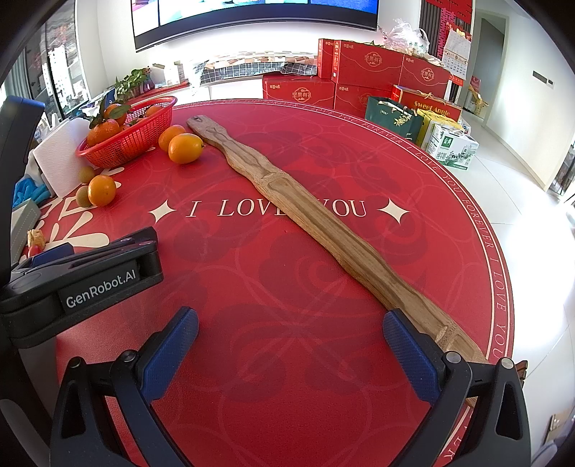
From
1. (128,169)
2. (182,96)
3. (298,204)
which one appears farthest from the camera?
(182,96)

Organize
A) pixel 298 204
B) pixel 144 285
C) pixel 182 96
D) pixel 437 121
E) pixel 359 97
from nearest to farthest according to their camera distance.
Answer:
pixel 144 285
pixel 298 204
pixel 437 121
pixel 359 97
pixel 182 96

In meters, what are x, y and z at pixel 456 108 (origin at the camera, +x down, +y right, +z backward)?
(-0.904, 1.097, -0.929)

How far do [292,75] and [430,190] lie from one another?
4.653 ft

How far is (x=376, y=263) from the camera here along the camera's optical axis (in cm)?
12.6

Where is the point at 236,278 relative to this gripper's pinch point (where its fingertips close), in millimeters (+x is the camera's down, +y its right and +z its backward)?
(-17, -33, 0)

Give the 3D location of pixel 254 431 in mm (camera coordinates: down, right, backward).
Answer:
(90, -17, -78)

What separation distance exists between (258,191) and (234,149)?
0.069m

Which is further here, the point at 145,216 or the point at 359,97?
the point at 359,97

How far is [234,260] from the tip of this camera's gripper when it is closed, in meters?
0.046

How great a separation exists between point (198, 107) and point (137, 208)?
0.937 feet

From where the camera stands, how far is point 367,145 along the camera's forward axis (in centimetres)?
23.1

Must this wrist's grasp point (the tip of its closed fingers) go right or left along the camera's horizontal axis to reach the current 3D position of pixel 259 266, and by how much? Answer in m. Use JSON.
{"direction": "left", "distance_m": 0.020}

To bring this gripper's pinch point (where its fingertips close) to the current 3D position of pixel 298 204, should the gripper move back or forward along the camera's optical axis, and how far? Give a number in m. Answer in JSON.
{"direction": "forward", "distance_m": 0.026}

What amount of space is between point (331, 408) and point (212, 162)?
0.748 feet

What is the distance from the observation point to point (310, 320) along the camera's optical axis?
0.114m

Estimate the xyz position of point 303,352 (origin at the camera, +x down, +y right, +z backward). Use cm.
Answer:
(5.5, 0.7, -10.4)

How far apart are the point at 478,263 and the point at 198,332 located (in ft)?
0.690

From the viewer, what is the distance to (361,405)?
8.6 cm

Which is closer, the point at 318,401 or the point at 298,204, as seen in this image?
the point at 318,401

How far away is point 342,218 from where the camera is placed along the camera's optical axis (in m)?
0.158

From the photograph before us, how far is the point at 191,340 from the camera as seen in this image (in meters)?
0.099

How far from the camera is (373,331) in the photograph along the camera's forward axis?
11.0cm

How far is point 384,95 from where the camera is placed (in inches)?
40.52

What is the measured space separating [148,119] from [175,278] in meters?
0.205

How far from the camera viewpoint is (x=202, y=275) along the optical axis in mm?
130

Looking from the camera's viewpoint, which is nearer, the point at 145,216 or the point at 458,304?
the point at 458,304
